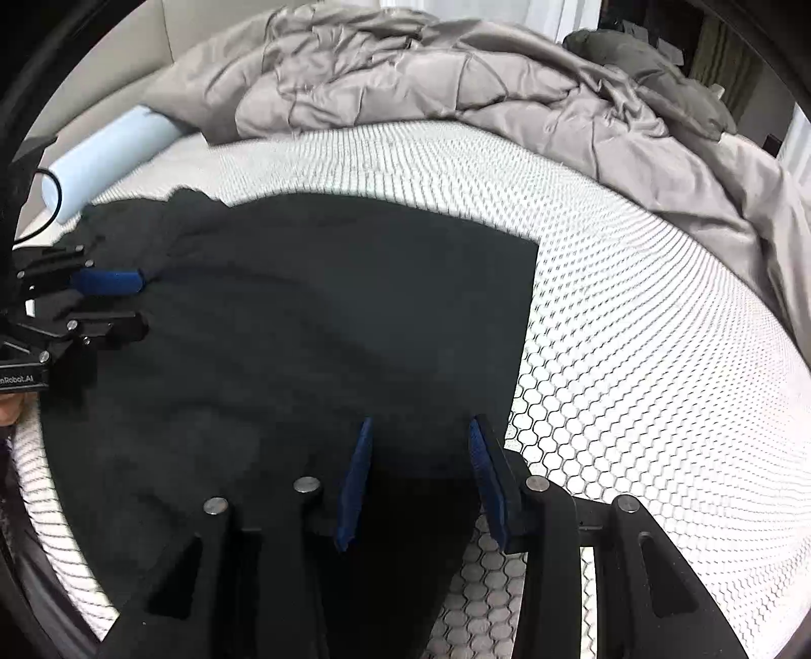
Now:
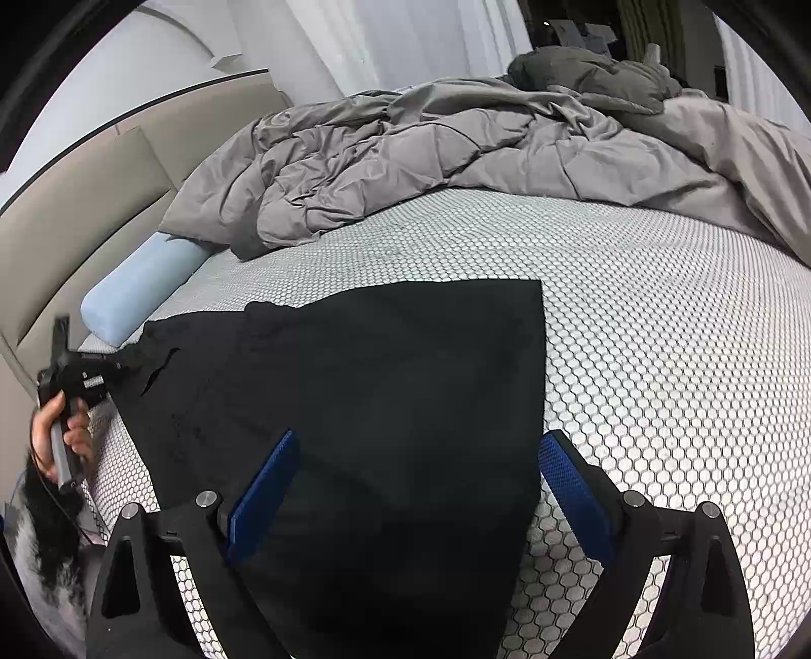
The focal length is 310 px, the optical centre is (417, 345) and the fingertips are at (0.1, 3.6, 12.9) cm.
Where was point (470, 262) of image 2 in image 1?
[457, 200]
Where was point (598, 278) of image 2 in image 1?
[603, 268]
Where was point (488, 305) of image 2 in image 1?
[468, 250]
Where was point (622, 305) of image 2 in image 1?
[619, 305]
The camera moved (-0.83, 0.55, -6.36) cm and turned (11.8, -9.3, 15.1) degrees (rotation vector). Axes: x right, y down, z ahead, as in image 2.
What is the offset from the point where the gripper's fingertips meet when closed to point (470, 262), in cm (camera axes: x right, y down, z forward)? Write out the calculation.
In image 1: (457, 200)
Lens distortion: small
Corrected for the turn = (457, 200) rotated by (-11.8, 9.3, -15.1) degrees = (475, 258)
Shift in x = 475 - 470 = 5 px, too small to triangulate
Depth by eye ~ 34.8 cm
Right of the camera ~ 6.1 cm
Down from the camera ~ -9.6 cm
Offset = (right, down, depth) - fingertips = (6.1, -9.6, 34.8) - (0.1, 3.6, 12.9) = (6.0, -13.2, 21.9) cm
Would closing now pinch that exact spot? no
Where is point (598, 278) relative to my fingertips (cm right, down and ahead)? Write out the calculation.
In image 1: (603, 268)
Lens distortion: too large to triangulate
Depth by eye ~ 27.7 cm
Right of the camera ~ 18.8 cm
Down from the camera ~ -6.9 cm
Offset = (right, down, depth) - fingertips = (18.8, -6.9, 27.7) - (0.1, 3.6, 12.9) = (18.7, -10.5, 14.8) cm
Would closing now pinch that exact spot? no
